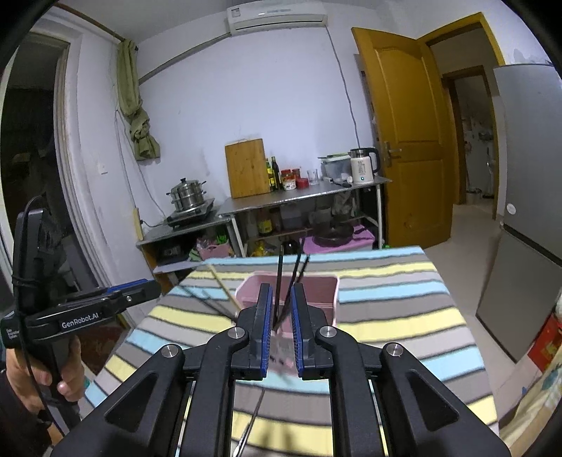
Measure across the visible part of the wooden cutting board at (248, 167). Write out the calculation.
True size ~ 31.0 cm
Opposite edges: (227, 171), (266, 165)
Apparent size = sqrt((266 - 227)**2 + (171 - 165)**2) = 39 px
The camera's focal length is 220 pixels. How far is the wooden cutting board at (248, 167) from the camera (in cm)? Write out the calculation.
Distance = focal length * true size / apparent size = 220 * 31.0 / 39 = 174.9 cm
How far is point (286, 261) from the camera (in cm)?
66.0
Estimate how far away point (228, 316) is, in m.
0.456
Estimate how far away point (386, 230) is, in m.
1.578
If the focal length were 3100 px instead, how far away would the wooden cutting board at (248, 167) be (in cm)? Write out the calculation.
Distance = focal length * true size / apparent size = 3100 * 31.0 / 39 = 2464.1 cm
